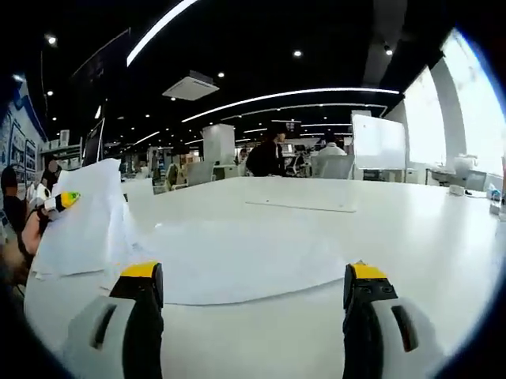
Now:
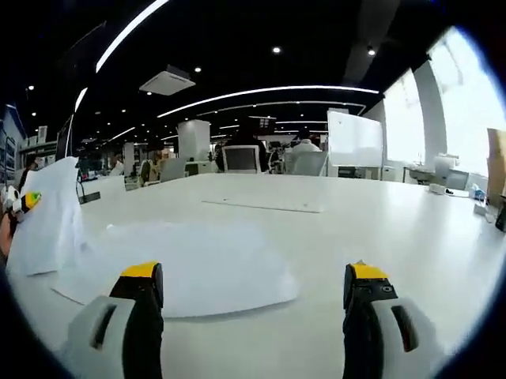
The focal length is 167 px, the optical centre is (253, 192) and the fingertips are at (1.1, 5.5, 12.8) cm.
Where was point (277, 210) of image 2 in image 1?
[306, 211]
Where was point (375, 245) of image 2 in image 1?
[397, 245]
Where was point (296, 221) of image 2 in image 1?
[324, 221]
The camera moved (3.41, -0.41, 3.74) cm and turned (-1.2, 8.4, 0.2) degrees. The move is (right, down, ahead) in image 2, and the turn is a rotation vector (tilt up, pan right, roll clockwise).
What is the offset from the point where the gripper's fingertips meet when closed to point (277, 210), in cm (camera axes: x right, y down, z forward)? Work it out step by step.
In image 1: (306, 211)
Lens distortion: too large to triangulate
Estimated depth ≈ 34.6 cm
Right of the camera ≈ 5.0 cm
Down from the camera ≈ 3.9 cm
From the fingertips = (right, down, depth) − fingertips = (5.0, 3.9, 34.6) − (1.1, 5.5, 12.8) = (3.9, -1.6, 21.8) cm
If I closed now, would that point be between the fingertips? no
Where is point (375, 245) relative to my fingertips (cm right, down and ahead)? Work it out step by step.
In image 1: (397, 245)
Lens distortion: too large to triangulate
Estimated depth ≈ 17.8 cm
Right of the camera ≈ 17.2 cm
Down from the camera ≈ 7.6 cm
From the fingertips = (right, down, depth) − fingertips = (17.2, 7.6, 17.8) − (1.1, 5.5, 12.8) = (16.1, 2.1, 5.0) cm
If I closed now, would that point be between the fingertips? no
